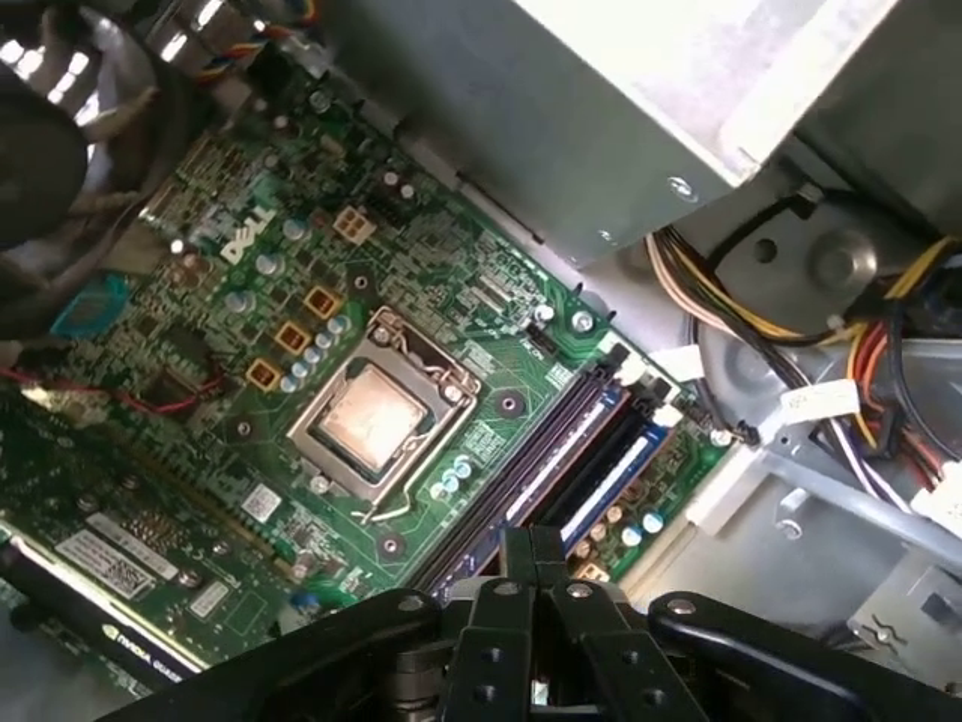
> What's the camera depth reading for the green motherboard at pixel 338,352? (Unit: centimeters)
23.3 centimeters
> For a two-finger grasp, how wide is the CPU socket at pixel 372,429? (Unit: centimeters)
6.7 centimeters
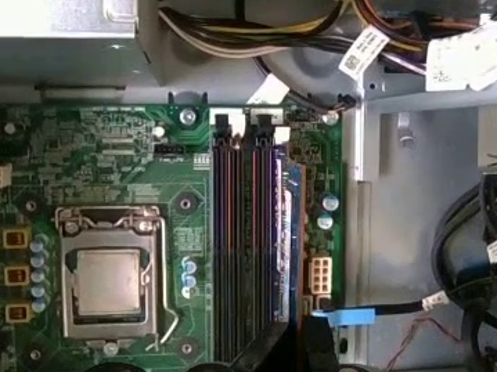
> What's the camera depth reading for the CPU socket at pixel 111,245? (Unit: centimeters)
26.9 centimeters
